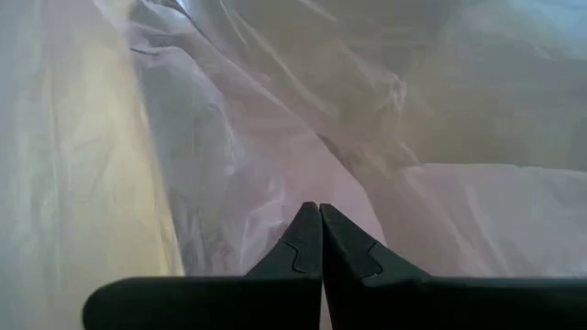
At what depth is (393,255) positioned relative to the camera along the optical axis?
0.067 m

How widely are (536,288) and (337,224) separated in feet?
0.175

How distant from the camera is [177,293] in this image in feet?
0.112

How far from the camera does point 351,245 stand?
2.84 inches

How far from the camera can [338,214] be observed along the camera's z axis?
3.67 inches

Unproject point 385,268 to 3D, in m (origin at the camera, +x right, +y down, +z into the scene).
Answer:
(0.018, 0.021, 0.061)

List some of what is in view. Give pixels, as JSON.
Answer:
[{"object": "film", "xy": [274, 174]}]

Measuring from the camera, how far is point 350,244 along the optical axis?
0.239ft

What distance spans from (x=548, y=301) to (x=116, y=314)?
0.052 meters

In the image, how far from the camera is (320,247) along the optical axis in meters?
0.071

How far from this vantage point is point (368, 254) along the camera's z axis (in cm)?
6.7

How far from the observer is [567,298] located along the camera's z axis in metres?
0.035

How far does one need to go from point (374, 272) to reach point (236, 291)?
0.035 meters

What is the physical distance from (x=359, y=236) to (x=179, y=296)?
0.052 metres

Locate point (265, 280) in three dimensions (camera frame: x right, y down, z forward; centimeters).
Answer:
(-0.4, 1.3, 3.5)
